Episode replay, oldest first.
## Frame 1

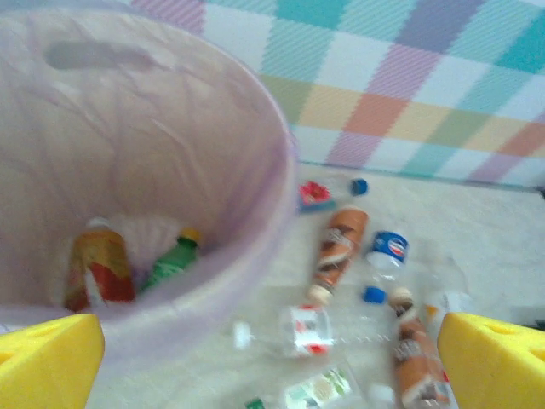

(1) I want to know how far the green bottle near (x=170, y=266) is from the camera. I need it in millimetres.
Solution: 420mm
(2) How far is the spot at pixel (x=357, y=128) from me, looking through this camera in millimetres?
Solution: 608mm
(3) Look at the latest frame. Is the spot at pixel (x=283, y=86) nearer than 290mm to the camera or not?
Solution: no
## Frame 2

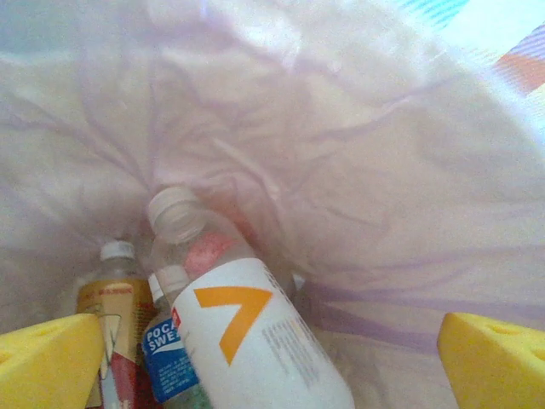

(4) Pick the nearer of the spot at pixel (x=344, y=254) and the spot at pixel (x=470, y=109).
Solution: the spot at pixel (x=470, y=109)
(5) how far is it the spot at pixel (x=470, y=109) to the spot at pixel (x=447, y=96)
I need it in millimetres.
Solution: 9mm
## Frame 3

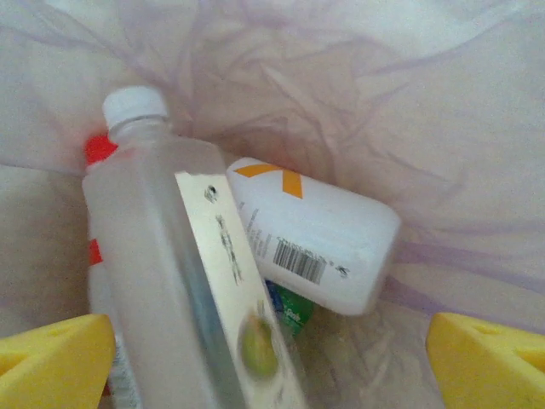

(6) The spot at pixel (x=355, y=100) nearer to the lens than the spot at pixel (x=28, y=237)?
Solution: yes
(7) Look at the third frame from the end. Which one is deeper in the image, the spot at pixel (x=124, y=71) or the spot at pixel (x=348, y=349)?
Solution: the spot at pixel (x=348, y=349)
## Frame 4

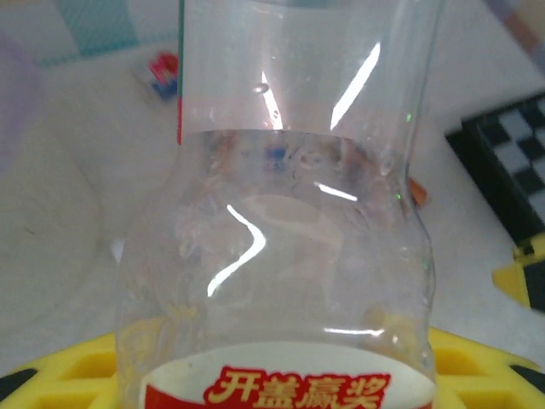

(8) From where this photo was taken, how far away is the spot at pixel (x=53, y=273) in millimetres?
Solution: 367mm
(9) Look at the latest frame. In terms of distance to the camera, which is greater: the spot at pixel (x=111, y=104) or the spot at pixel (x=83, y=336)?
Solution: the spot at pixel (x=111, y=104)
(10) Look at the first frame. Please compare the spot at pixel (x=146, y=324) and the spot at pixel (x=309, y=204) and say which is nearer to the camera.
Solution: the spot at pixel (x=146, y=324)
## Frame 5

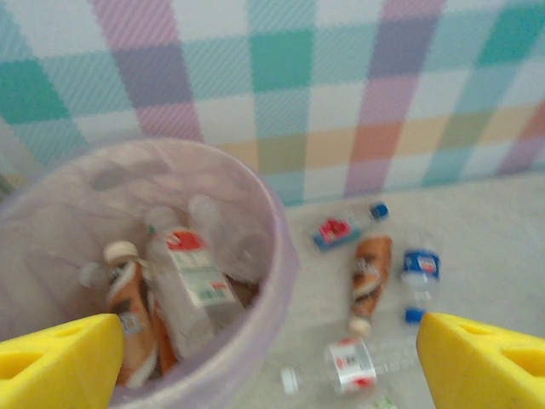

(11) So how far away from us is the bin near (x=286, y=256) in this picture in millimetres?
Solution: 287mm
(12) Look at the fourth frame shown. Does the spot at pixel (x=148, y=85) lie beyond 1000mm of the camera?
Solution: no
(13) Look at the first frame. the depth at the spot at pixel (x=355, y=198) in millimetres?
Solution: 632mm
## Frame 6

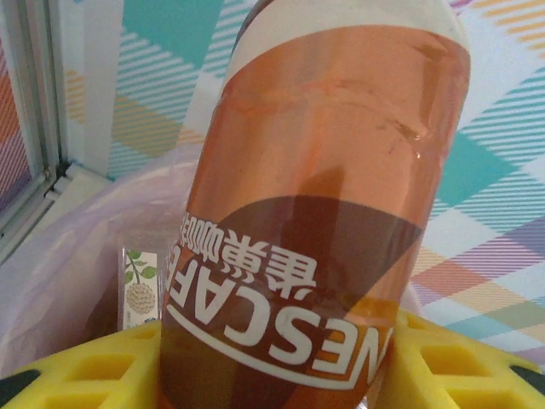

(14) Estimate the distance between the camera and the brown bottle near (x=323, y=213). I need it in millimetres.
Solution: 60mm
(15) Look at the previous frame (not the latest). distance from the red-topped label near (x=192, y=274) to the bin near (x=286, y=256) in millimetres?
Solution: 92mm
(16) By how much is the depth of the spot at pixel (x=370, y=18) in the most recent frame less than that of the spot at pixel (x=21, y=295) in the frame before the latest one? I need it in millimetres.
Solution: 250mm
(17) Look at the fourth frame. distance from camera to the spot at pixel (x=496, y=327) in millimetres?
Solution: 420mm
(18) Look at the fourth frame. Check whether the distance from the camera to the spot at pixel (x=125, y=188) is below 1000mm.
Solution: yes
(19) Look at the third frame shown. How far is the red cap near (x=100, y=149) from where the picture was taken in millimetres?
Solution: 182mm
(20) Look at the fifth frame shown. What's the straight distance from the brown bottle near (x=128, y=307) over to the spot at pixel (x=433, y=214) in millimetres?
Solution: 582mm
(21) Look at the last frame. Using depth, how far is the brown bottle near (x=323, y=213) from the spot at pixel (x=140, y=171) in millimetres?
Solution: 176mm
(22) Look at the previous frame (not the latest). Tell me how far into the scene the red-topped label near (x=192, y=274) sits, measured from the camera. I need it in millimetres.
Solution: 312mm
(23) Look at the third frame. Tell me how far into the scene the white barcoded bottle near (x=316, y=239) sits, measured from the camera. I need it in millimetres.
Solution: 164mm
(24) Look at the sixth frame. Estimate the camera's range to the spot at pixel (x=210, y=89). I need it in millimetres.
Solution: 368mm
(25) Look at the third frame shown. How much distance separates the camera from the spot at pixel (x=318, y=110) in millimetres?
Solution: 164mm
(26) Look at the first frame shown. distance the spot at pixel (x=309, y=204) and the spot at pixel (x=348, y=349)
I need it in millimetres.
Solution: 226mm
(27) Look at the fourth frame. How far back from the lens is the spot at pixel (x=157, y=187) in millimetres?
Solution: 437mm
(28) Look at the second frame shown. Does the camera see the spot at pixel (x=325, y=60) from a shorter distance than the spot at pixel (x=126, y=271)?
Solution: yes
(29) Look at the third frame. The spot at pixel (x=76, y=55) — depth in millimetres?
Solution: 140mm
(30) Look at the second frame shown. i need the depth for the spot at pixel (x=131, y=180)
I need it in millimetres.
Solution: 224mm
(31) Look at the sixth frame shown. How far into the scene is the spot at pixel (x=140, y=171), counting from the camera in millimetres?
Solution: 209mm
